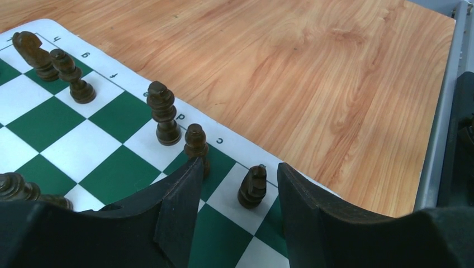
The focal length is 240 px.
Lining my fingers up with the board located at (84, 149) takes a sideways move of 10.9 centimetres left.
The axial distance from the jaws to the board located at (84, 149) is 1.6 centimetres.
